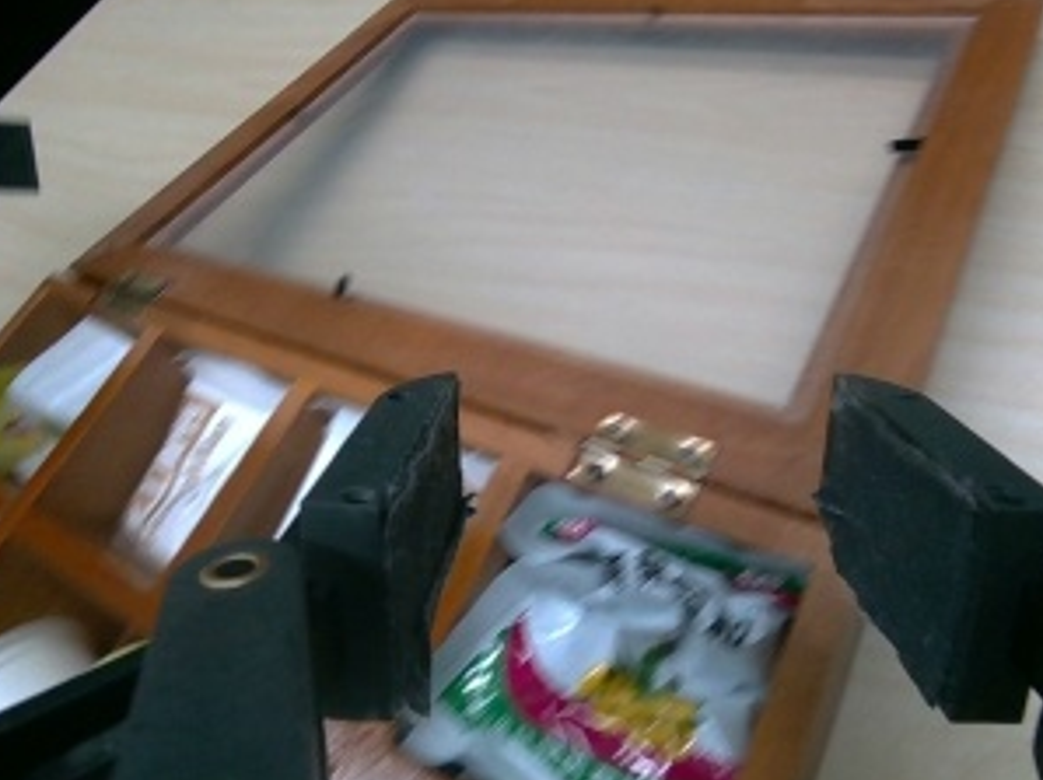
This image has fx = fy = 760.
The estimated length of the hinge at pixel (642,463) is 0.025 m.
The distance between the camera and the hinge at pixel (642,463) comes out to 0.144 m.
